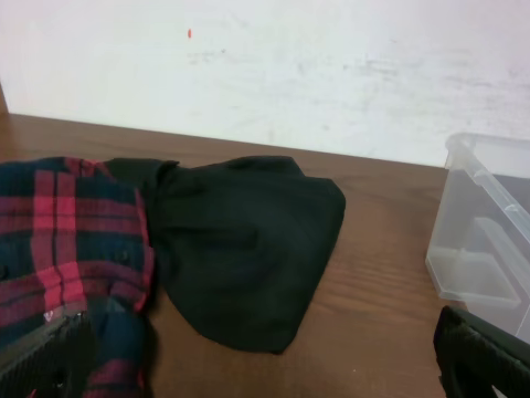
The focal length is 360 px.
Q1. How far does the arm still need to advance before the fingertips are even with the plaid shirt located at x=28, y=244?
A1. 13.4cm

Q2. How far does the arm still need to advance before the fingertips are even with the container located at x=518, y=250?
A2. 12.3cm

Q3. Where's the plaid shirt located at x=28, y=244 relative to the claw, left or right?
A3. left

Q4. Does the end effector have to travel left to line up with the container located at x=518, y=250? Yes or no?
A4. no

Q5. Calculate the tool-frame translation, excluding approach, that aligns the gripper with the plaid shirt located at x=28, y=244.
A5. 15.7cm left, 6.3cm down

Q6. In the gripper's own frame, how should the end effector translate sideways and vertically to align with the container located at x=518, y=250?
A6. 17.0cm right, 5.9cm down

